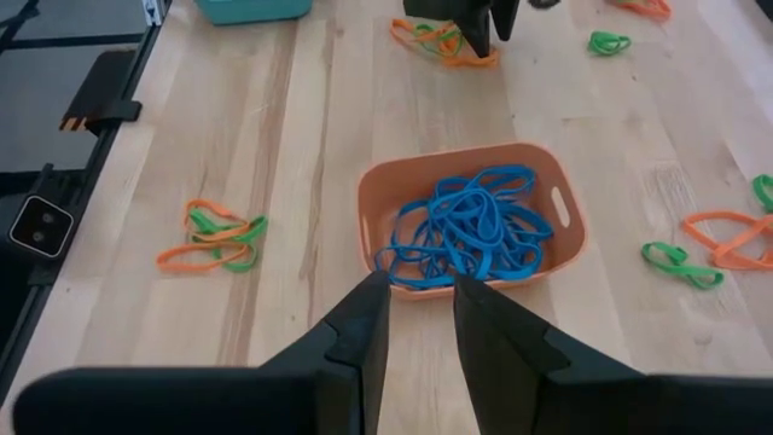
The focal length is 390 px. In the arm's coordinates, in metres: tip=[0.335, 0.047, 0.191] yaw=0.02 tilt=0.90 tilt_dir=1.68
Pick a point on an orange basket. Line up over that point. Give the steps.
Orange basket: at (399, 181)
Where the gripper would land: (437, 386)
Offset right in the picture ≈ -0.021 m
Offset up in the picture ≈ 0.149 m
Picture right, in the arm's axes = (cos(yaw), sin(yaw)) = (cos(0.02), sin(0.02)) = (1.000, 0.020)
Picture up, in the arm's axes = (-sin(yaw), cos(yaw)) = (-0.020, 1.000)
Move = offset right · picture right + offset up · picture up = -0.021 · (1.000, 0.020) + 0.149 · (-0.020, 1.000) = (-0.024, 0.149) m
New position = tip + move = (0.335, 0.047) + (-0.024, 0.149) = (0.311, 0.196) m
Distance to move = √((-0.024)² + 0.149²) = 0.151 m
Lined up before moving (within 0.02 m)? 0.151 ≥ 0.02, so no
